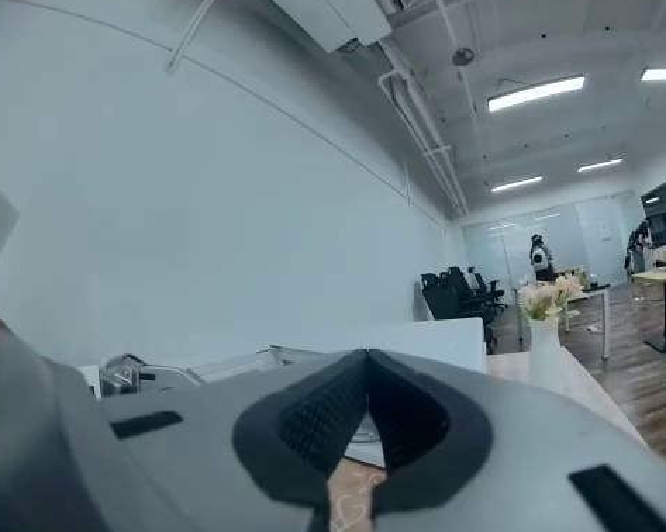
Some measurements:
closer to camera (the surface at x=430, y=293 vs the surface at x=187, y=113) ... the surface at x=187, y=113
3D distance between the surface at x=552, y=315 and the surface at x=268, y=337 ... 0.9 metres
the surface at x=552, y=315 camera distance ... 0.3 metres
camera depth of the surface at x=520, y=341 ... 2.2 metres
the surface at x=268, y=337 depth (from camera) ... 0.9 metres
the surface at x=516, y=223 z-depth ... 3.8 metres
